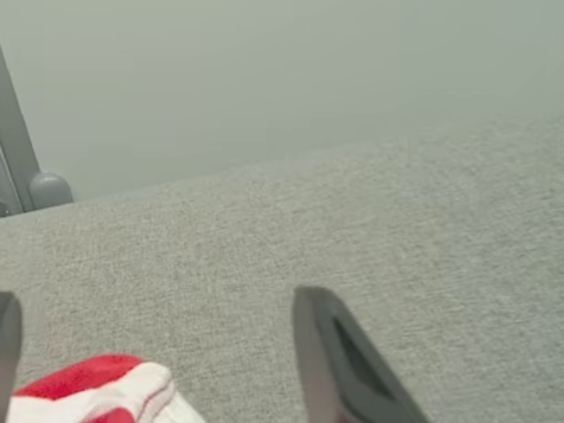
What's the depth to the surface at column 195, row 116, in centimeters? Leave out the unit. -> 66.1
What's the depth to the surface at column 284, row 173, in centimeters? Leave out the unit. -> 35.7
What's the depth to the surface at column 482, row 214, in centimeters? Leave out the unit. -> 29.3
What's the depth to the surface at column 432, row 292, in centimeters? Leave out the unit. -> 25.1
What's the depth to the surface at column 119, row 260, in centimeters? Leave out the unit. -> 28.8
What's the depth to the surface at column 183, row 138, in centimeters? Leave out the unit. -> 66.8
